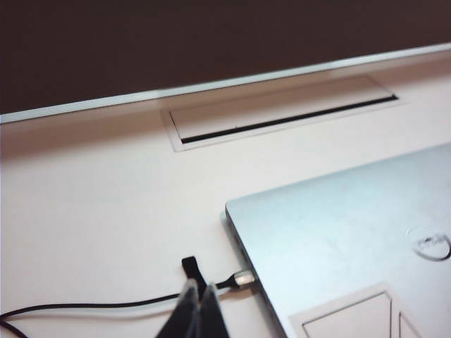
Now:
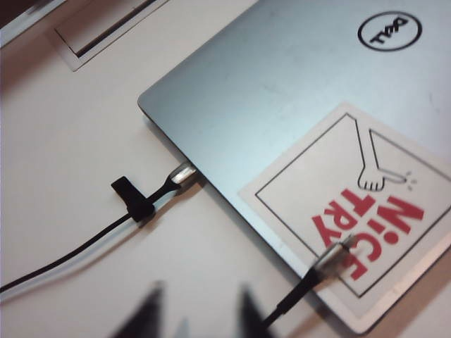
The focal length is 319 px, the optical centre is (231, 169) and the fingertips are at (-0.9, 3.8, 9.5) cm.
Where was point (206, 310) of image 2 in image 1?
out of view
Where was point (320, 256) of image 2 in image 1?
out of view
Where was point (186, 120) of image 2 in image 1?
[260, 237]
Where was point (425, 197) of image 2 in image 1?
out of view
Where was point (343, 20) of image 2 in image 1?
[397, 219]
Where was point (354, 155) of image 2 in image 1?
[384, 328]
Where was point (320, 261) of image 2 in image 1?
out of view
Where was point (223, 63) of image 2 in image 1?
[299, 206]
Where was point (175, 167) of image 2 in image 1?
[239, 269]
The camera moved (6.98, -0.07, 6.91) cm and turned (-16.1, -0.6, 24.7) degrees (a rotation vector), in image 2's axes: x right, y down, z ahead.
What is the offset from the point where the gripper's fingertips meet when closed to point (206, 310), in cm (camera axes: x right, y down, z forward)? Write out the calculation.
Match in image 1: out of view, so can't triangulate
Estimated depth ≈ 18.6 cm
Right of the camera = (x - centre x) · depth / focal length = (206 - 231) · 18.6 / 319 = -1.5 cm
Down from the camera = (y - centre y) · depth / focal length = (310 - 169) · 18.6 / 319 = 8.2 cm
Offset = (right, down, depth) - fingertips = (-1.5, 8.2, 18.6) - (-0.9, 3.8, 9.5) = (-0.6, 4.4, 9.1) cm
Between the fingers? no
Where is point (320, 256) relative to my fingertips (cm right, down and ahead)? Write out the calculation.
Match in image 1: out of view, so can't triangulate
Estimated depth ≈ 15.4 cm
Right of the camera = (x - centre x) · depth / focal length = (320 - 231) · 15.4 / 319 = 4.3 cm
Down from the camera = (y - centre y) · depth / focal length = (256 - 169) · 15.4 / 319 = 4.2 cm
Offset = (right, down, depth) - fingertips = (4.3, 4.2, 15.4) - (-0.9, 3.8, 9.5) = (5.2, 0.4, 5.9) cm
Between the fingers? no
